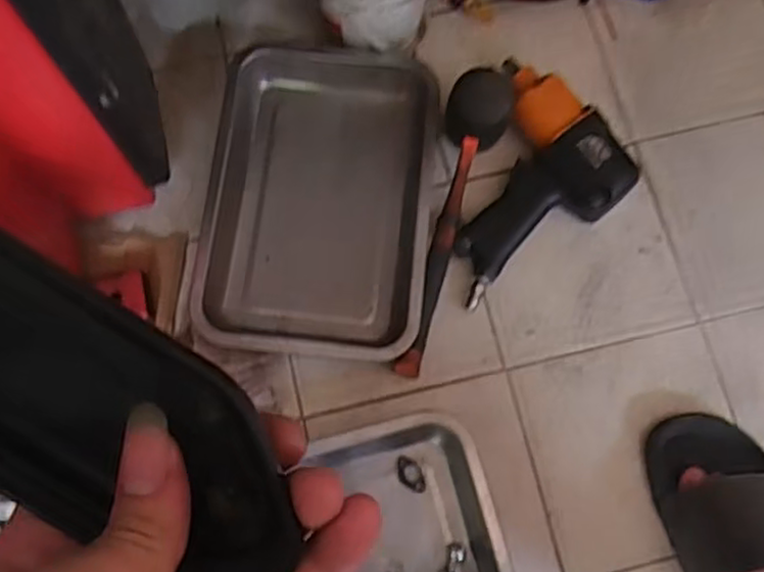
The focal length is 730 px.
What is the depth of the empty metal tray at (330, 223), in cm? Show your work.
Edge pixels: (338, 49), (308, 355)
True size parallel to the image plane: about 30.5 cm
Size in pixels = sqrt((338 - 308)^2 + (355 - 49)^2) = 307 px
Depth = focal length * true size / size in pixels = 730 * 30.5 / 307 = 72.5 cm
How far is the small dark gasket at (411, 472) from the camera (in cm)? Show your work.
Edge pixels: (411, 458), (411, 490)
True size parallel to the image plane: about 3.0 cm
Size in pixels = 490 - 458 = 32 px
Depth = focal length * true size / size in pixels = 730 * 3.0 / 32 = 68.4 cm
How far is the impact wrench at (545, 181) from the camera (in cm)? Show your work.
Edge pixels: (535, 71), (469, 310)
True size parallel to the image plane: about 24.4 cm
Size in pixels = sqrt((535 - 469)^2 + (310 - 71)^2) = 248 px
Depth = focal length * true size / size in pixels = 730 * 24.4 / 248 = 71.8 cm
